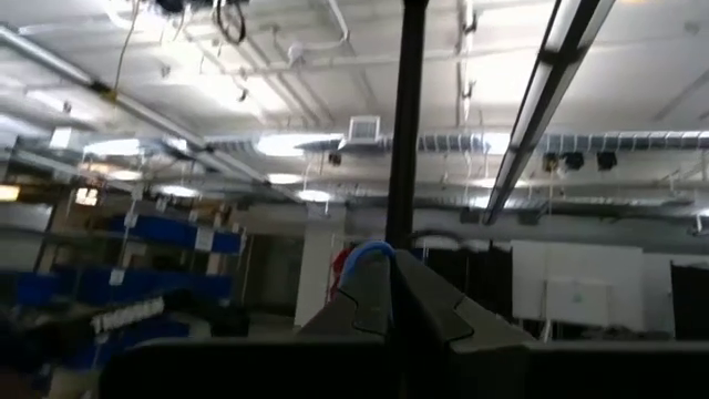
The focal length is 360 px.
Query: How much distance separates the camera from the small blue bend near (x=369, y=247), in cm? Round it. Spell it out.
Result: ten centimetres
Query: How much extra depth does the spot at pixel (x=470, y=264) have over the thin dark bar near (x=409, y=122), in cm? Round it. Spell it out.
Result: three hundred seventy-nine centimetres
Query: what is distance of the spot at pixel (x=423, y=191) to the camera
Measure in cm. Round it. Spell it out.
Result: four hundred ninety-nine centimetres
